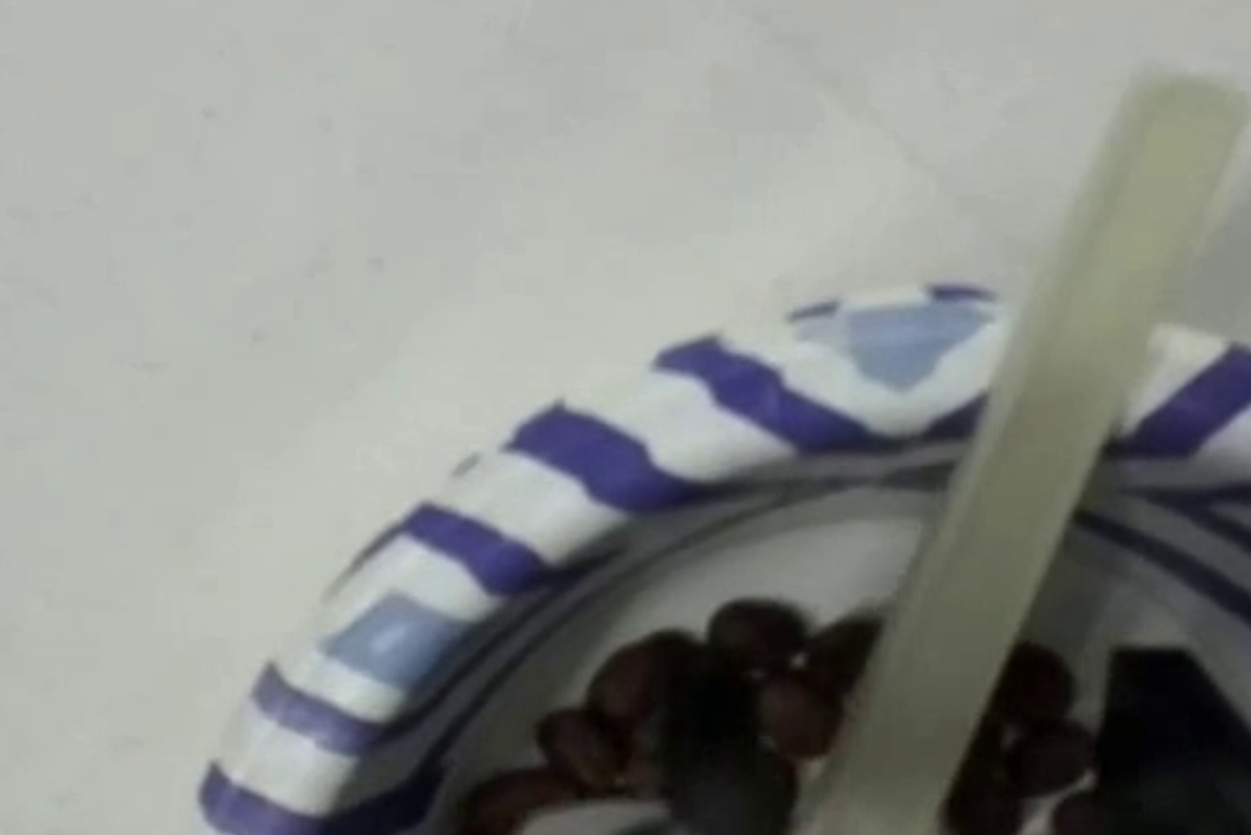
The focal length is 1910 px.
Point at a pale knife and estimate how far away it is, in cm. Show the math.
Pixel: (1031, 438)
Edge pixels: (948, 491), (1062, 543)
Apparent size = √((1062 − 948)² + (543 − 491)²) = 125 px
Physical size ≈ 1.1 cm
Distance = focal length × physical size / apparent size = 1910 × 1.1 / 125 = 16.8 cm
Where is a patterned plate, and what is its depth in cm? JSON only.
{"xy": [487, 531], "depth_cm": 16.1}
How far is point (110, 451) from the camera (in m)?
0.20
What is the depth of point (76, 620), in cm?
20.0
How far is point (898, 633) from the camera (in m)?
0.17
